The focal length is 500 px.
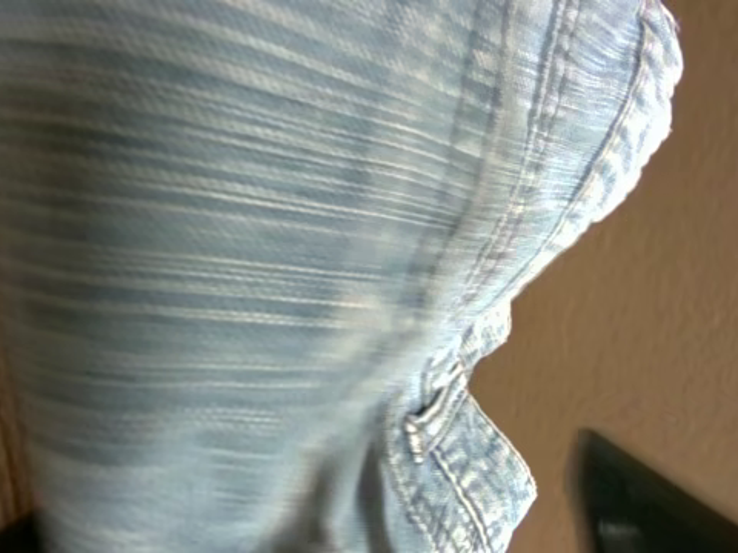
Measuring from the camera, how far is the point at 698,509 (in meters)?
0.062

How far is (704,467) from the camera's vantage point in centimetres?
19.7

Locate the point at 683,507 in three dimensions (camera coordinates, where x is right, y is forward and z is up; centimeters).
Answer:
(4.1, 6.3, -3.0)

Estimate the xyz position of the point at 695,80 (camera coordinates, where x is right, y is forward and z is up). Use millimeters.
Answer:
(123, 183, 74)

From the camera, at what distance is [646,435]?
0.689 feet

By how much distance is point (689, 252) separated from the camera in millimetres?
192

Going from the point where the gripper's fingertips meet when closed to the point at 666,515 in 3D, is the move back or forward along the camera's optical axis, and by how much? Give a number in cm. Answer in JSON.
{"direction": "back", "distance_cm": 3.2}

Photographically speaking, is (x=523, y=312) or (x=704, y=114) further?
(x=523, y=312)

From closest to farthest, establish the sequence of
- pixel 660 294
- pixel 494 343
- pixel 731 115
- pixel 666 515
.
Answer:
pixel 666 515 → pixel 731 115 → pixel 660 294 → pixel 494 343

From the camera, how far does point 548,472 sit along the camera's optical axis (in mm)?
241

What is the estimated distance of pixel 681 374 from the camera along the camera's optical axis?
0.199 m

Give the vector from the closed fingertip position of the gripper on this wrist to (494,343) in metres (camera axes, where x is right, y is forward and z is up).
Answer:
(0.056, 0.135, 0.003)

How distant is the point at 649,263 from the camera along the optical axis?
0.661 feet

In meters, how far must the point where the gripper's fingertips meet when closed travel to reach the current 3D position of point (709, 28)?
0.195

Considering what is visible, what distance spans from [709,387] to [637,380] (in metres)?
0.026

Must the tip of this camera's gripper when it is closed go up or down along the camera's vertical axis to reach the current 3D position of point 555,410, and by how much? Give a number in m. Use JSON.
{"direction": "down", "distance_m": 0.030}

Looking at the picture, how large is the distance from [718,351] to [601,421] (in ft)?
0.191

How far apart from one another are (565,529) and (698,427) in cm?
8.6

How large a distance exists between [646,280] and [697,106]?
2.73 inches

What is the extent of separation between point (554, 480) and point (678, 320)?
0.326ft

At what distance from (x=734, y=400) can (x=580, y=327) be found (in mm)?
63

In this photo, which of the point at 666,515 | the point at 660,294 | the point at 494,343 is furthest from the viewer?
the point at 494,343

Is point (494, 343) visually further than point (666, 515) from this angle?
Yes

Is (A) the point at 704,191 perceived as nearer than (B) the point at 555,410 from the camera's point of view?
Yes

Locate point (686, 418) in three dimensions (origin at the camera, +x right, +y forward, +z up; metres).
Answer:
(0.131, 0.200, -0.059)

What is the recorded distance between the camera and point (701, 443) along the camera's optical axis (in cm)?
19.7

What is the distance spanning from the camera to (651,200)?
199 mm
